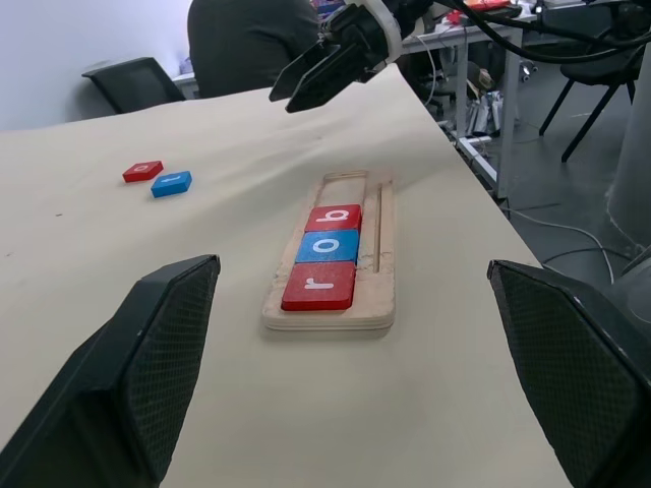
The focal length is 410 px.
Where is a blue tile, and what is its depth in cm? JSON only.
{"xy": [329, 246], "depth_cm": 21.0}
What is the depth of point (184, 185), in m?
0.342
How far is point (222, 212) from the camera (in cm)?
29.9
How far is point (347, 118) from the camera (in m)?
0.462
